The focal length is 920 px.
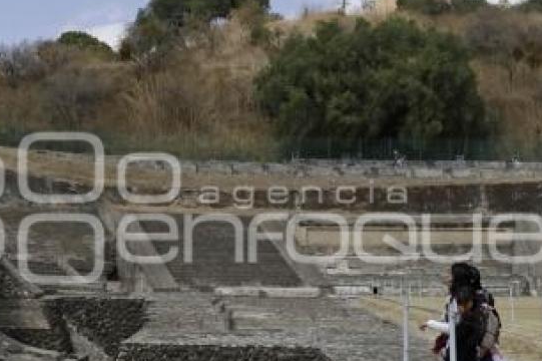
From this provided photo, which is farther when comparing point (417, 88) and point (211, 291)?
point (417, 88)

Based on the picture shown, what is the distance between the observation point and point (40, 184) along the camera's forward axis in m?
38.0

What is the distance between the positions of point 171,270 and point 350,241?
8180mm

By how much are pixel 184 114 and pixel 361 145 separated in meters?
15.8

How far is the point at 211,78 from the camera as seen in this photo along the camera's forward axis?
211 feet

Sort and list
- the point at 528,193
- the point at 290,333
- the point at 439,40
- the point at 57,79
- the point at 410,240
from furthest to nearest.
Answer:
1. the point at 57,79
2. the point at 439,40
3. the point at 528,193
4. the point at 410,240
5. the point at 290,333

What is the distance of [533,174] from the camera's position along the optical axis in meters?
49.6

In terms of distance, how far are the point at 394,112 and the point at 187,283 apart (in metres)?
24.0

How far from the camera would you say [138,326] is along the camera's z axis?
1964 centimetres

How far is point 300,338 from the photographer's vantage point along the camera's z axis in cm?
1393

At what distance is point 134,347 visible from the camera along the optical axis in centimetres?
1242

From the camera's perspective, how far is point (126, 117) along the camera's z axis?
206 feet

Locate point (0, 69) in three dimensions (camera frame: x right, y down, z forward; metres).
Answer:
(-20.15, -8.26, 67.70)

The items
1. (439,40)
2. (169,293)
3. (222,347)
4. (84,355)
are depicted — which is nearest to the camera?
(222,347)

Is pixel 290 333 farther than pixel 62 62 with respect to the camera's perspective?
No

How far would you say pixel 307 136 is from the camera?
166 ft

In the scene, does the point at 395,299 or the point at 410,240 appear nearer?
the point at 395,299

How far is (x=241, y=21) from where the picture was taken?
7135 centimetres

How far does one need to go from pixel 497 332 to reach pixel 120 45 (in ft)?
215

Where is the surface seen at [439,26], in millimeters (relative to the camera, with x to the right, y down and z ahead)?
(13339, -12202, 74025)

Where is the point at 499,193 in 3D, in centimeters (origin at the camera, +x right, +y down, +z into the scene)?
(1047, 58, 4268)

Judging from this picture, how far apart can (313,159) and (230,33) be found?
23.6 meters

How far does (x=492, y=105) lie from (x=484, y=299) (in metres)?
57.7
